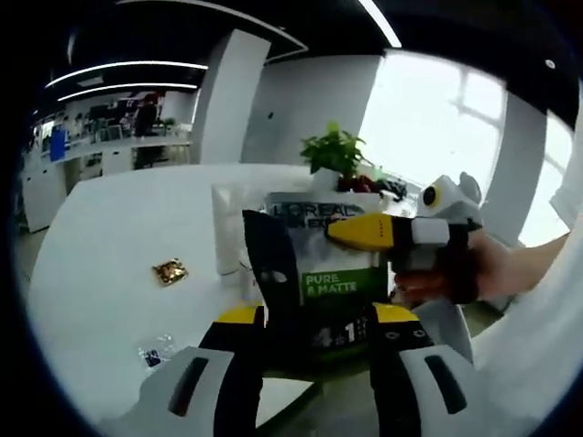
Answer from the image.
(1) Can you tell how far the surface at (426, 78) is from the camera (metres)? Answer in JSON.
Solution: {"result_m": 1.40}
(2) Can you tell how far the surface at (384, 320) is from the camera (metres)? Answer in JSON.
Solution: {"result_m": 0.08}
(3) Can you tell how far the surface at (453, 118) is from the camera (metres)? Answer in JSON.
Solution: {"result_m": 1.34}
